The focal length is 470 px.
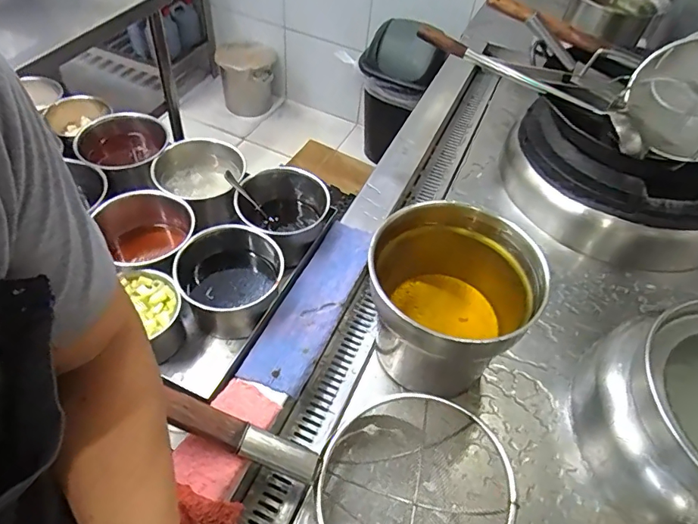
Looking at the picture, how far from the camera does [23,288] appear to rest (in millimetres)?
253

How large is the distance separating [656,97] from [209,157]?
97.0 cm

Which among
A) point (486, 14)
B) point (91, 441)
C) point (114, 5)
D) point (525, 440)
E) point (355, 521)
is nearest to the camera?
point (91, 441)

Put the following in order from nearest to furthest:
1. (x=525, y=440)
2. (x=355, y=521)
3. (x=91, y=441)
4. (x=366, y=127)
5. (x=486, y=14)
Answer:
(x=91, y=441)
(x=355, y=521)
(x=525, y=440)
(x=486, y=14)
(x=366, y=127)

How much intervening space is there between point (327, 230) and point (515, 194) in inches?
18.49

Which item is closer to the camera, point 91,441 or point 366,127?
point 91,441

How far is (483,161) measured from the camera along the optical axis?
1122mm

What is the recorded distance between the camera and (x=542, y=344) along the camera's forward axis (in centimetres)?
81.7

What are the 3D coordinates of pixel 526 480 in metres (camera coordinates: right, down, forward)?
(0.250, 0.307, 0.666)

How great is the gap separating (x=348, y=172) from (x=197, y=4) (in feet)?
3.15

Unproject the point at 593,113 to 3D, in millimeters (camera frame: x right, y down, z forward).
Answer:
(490, -298, 950)

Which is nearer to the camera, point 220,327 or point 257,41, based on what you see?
point 220,327

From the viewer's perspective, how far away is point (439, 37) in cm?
95.3

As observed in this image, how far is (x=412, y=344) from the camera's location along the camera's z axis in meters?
0.60

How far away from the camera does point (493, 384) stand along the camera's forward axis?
755mm

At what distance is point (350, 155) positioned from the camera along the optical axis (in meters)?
2.17

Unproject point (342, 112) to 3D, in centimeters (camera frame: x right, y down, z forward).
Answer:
(-2.8, -66.0, 209.2)

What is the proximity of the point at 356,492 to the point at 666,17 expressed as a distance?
1656mm

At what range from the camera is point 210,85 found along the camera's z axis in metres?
2.19

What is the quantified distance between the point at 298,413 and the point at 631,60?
1.08m

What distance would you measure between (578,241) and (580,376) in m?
0.32

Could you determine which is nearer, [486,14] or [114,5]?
[114,5]

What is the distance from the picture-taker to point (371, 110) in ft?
6.37
